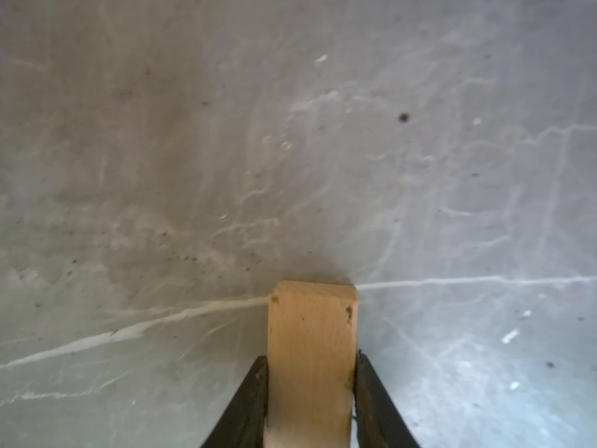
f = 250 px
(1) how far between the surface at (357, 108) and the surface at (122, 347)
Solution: Estimated: 0.140m.
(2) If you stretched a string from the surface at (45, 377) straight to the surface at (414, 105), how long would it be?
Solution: About 0.201m.
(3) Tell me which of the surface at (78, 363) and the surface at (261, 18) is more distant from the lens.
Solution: the surface at (78, 363)
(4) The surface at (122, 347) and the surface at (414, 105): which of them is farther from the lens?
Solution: the surface at (122, 347)
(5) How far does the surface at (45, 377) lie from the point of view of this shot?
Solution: The camera is 0.126m from the surface at (45, 377).
